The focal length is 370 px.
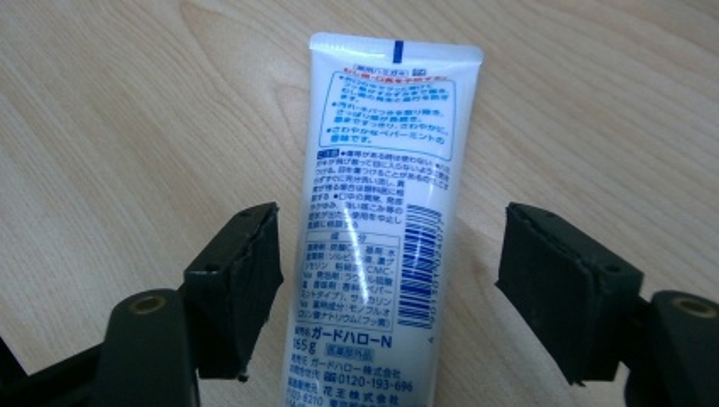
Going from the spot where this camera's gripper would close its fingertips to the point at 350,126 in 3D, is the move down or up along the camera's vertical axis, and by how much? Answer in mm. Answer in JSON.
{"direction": "up", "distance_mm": 30}

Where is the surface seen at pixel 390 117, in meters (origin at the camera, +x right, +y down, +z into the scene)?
(0.010, -0.027, 0.115)

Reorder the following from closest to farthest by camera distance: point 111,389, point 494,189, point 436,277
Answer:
point 111,389, point 436,277, point 494,189

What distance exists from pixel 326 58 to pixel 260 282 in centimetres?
8.4

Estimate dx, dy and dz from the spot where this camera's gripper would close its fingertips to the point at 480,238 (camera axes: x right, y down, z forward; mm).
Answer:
(33, 5, 13)

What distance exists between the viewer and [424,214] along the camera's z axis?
105 millimetres

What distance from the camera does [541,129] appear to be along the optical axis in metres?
0.132

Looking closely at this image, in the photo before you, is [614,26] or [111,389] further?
[614,26]

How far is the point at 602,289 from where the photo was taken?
0.064 metres

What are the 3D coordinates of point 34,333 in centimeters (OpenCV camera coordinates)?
(-11.2, 4.5, 12.6)

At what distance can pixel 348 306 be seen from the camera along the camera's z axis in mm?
100

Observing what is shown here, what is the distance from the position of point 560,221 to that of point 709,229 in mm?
82

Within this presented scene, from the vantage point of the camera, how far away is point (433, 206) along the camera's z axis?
0.107 meters

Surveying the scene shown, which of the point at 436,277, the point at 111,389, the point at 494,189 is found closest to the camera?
the point at 111,389

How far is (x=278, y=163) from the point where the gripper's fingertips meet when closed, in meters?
0.049

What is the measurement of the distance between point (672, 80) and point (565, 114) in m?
0.041

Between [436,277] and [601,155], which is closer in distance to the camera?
[436,277]

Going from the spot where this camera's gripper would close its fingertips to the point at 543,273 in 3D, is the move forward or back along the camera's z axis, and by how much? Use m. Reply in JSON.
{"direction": "back", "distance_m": 0.034}

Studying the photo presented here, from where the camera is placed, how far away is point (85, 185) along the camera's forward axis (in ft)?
0.447

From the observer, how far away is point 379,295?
3.93 inches

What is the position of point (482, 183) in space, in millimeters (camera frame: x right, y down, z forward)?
(43, -7, 129)

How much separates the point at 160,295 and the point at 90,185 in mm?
97

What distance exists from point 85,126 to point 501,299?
0.543ft

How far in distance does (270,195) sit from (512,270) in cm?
8.3

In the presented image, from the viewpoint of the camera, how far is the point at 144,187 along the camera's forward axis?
0.135 metres

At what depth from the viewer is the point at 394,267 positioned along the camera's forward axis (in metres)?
0.101

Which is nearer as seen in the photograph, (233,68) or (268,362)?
(268,362)
